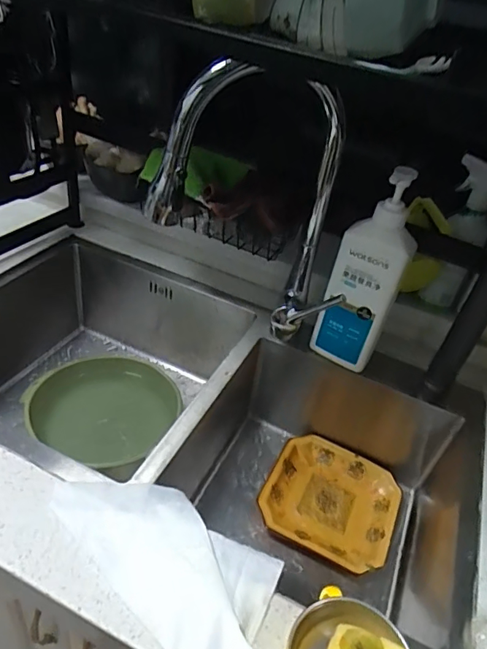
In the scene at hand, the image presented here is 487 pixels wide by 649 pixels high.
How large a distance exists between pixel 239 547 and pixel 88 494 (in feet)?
0.552

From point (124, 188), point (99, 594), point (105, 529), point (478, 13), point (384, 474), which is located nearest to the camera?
point (99, 594)

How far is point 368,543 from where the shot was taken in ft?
2.296

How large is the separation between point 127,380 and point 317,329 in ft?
1.104

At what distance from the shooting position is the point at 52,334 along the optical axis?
3.046ft

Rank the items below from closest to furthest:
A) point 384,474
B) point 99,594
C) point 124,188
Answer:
point 99,594 < point 384,474 < point 124,188

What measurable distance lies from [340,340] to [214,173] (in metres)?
0.300

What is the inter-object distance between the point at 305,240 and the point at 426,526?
1.537 ft

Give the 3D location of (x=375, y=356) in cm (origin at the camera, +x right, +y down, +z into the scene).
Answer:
(20.5, 5.0, 76.2)

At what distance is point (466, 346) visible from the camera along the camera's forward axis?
2.177 feet

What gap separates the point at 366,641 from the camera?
0.388m

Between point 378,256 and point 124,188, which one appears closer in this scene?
point 378,256

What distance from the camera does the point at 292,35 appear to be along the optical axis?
527 mm

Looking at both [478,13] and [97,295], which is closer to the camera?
[478,13]

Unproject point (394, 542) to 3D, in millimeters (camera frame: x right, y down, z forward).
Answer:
(216, 313, 702)

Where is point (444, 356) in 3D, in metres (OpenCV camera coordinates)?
(0.283, 0.045, 0.686)

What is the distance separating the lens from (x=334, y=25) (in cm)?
48.1

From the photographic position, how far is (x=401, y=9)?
1.483ft

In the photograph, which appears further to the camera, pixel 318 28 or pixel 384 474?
pixel 384 474

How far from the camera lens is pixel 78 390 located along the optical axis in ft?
2.637

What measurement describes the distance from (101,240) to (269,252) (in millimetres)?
405

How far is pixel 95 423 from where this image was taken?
2.569 feet

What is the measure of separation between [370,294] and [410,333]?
197mm
